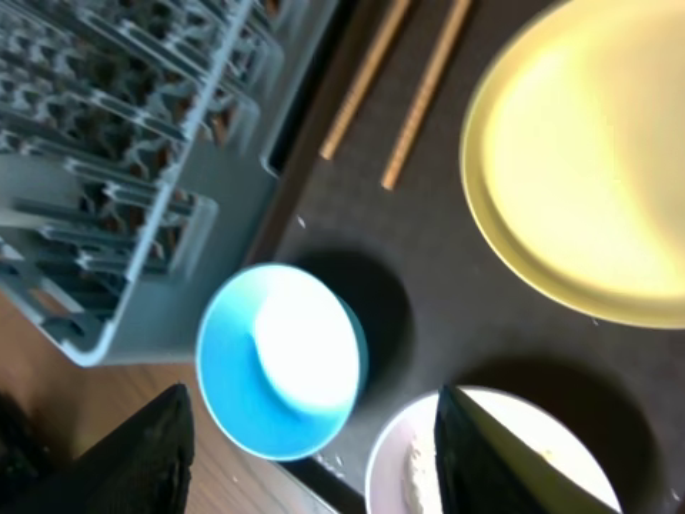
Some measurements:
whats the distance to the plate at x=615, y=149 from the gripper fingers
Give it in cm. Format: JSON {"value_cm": 25.0}
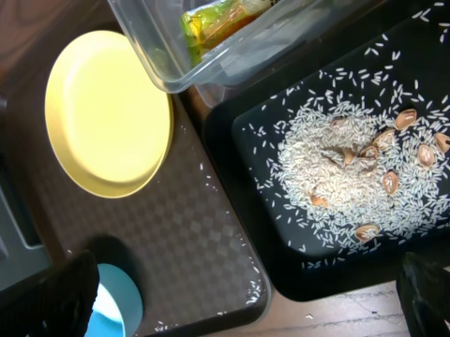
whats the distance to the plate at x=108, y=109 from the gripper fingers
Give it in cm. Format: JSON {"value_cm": 32.4}
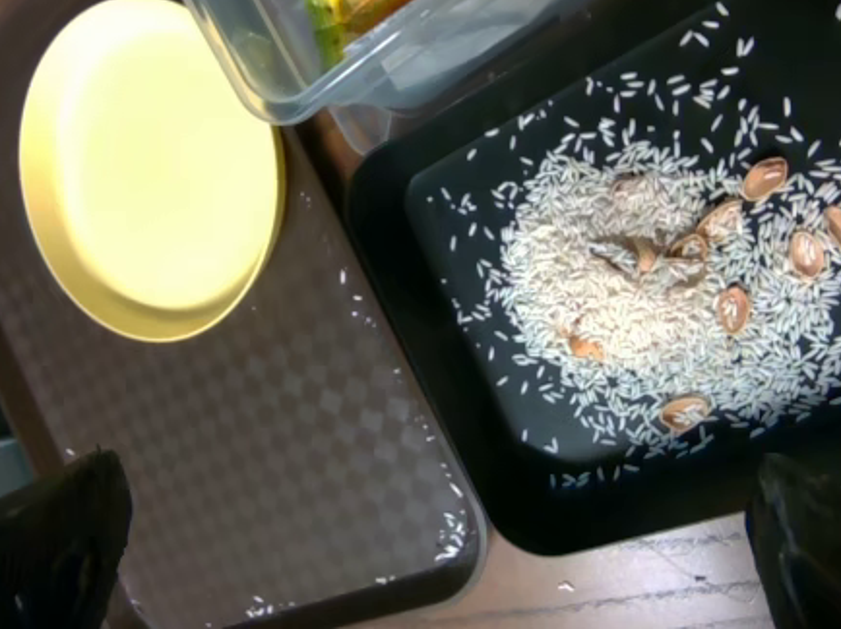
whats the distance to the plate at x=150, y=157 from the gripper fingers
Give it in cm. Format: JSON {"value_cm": 32.3}
